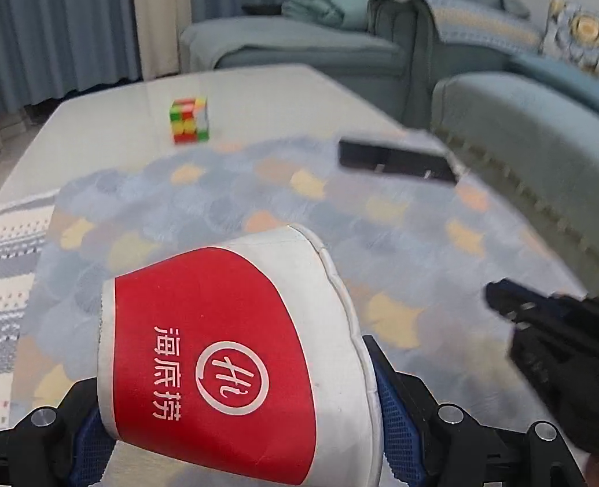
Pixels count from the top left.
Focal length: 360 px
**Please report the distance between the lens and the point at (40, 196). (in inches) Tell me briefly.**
Close to 15.4 inches.

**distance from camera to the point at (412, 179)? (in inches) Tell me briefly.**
It's 17.1 inches away.

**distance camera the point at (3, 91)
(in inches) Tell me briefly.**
The depth is 53.1 inches.

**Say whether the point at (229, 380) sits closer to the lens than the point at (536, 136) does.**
Yes.

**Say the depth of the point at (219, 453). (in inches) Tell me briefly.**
I'd say 2.9 inches.

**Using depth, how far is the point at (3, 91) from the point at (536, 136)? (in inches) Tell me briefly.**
The distance is about 95.4 inches.

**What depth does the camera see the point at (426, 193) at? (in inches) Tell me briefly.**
The depth is 16.3 inches.

